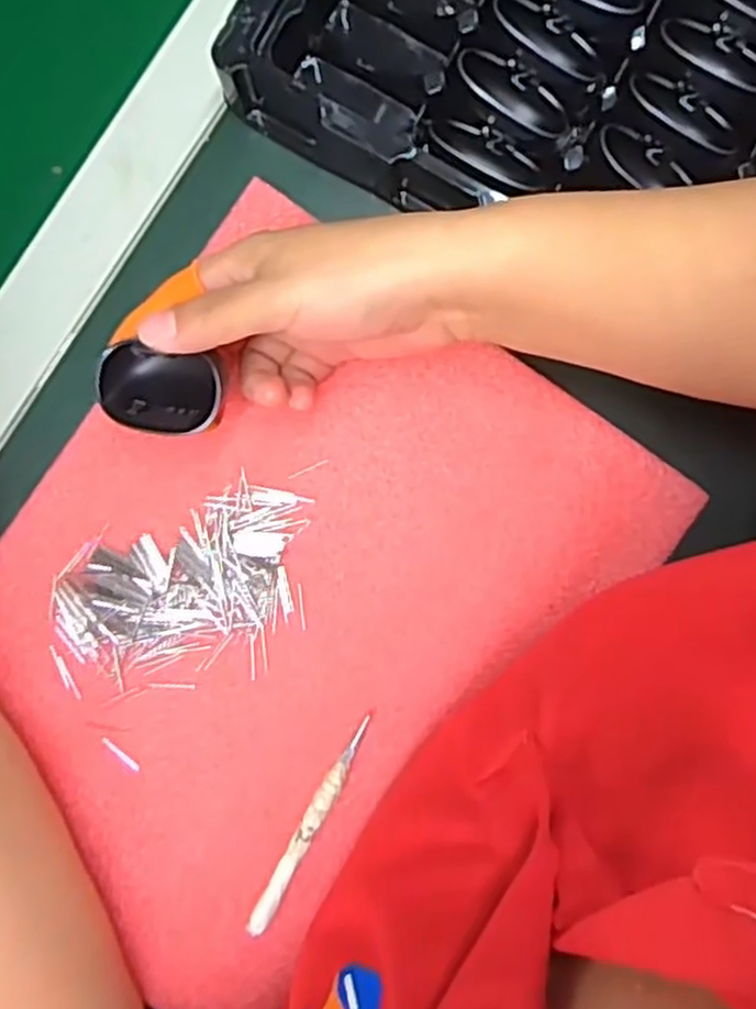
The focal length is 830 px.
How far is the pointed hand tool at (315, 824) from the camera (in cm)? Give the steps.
Edges: (370, 715), (251, 935)
True size parallel to the image plane ≈ 11.6 cm
Size in pixels = √((370 - 251)² + (935 - 715)²) = 250 px
Distance = focal length × true size / size in pixels = 830 × 11.6 / 250 = 38.5 cm
